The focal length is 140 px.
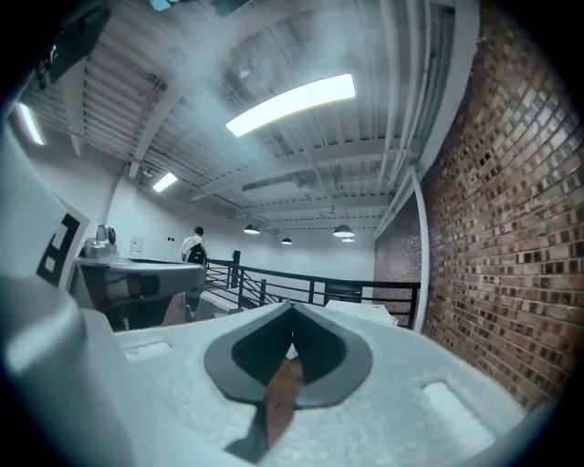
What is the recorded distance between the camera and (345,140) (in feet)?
5.847

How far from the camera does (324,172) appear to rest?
263.6 cm

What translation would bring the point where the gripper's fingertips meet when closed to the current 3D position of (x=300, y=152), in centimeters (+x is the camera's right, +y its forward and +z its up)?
(13.3, 201.6, 142.5)

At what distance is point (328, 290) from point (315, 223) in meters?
3.927

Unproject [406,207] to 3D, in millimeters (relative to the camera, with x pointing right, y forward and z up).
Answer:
(2168, 2180, 511)

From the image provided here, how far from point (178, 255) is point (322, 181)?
454.5 centimetres

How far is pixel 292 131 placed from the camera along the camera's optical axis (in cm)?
175.3

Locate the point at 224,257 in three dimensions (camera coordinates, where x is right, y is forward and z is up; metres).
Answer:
(-2.578, 4.796, -0.878)

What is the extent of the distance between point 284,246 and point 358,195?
4.330 metres

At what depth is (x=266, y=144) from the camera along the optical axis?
2019mm

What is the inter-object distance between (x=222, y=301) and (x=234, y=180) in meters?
2.666

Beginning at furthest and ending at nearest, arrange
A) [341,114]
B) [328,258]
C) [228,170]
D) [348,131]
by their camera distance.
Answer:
[328,258] → [228,170] → [348,131] → [341,114]

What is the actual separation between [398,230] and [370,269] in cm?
339.3

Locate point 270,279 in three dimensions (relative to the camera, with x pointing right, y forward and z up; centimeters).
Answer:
(-117.5, 692.9, -236.6)

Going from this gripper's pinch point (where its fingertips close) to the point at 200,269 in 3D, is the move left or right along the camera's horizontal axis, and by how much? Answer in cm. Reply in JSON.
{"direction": "left", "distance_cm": 10.1}

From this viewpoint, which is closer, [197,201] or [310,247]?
[197,201]

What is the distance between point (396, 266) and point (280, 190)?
3212 millimetres

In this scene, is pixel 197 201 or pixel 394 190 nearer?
pixel 394 190

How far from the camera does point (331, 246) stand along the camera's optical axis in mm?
6268

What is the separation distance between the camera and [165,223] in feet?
10.306

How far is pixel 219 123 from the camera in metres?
1.552

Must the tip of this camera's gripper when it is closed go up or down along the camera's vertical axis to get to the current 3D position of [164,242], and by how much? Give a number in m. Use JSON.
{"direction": "down", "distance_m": 0.178}

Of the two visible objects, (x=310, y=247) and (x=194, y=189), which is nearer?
(x=194, y=189)

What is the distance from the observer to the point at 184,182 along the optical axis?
3.134 metres

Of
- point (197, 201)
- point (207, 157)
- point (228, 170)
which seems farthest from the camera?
point (197, 201)

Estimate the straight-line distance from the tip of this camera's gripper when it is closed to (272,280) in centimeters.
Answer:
729.8

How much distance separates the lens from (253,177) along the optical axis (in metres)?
2.501
